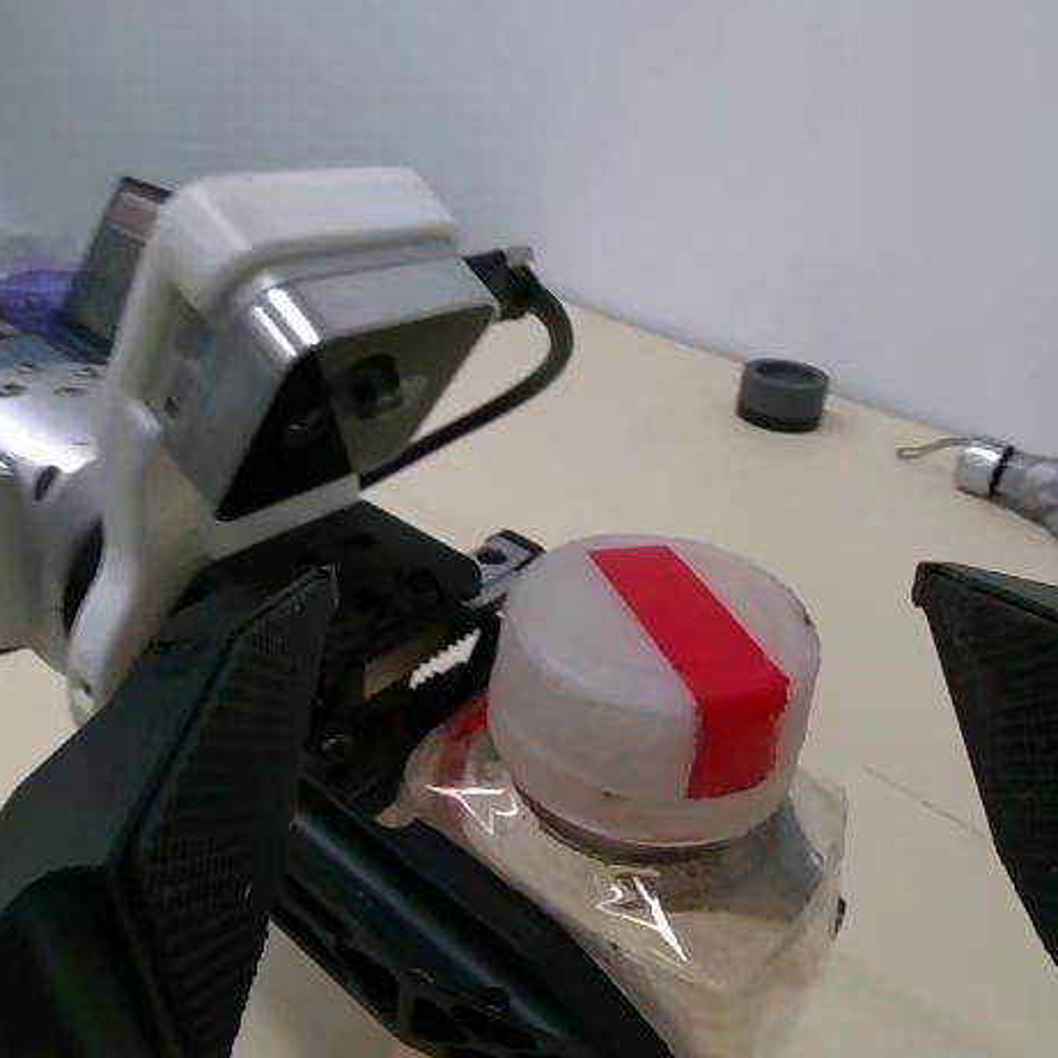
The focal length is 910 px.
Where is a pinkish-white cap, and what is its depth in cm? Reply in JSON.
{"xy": [655, 678], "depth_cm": 9.6}
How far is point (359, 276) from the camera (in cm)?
12.5
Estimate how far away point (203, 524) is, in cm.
15.0
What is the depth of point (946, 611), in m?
0.097
